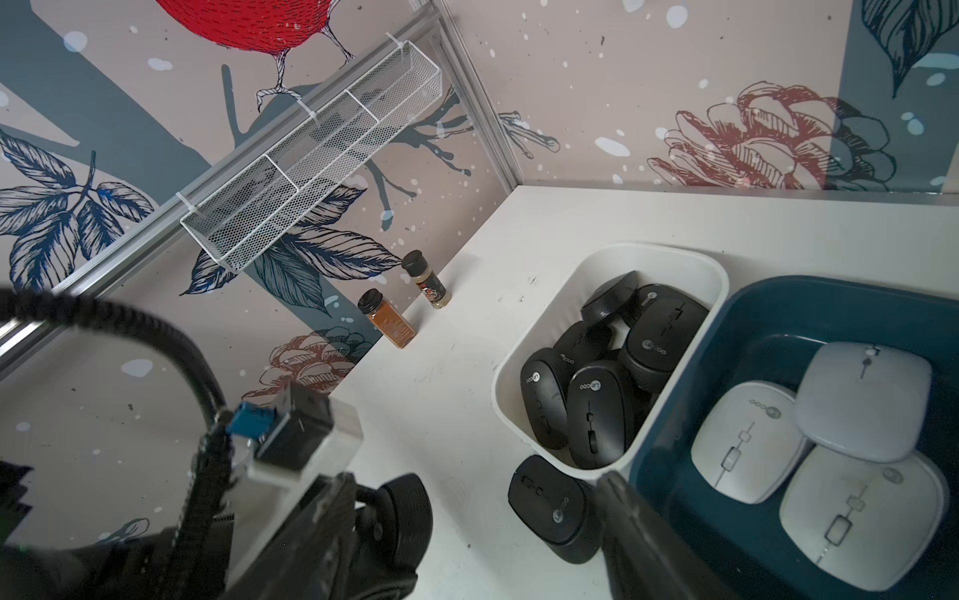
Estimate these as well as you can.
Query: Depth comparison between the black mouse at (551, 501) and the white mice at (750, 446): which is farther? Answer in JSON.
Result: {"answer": "black mouse"}
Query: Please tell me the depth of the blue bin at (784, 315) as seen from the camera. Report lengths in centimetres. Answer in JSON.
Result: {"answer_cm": 30.0}
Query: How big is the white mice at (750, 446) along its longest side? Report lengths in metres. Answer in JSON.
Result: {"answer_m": 0.093}
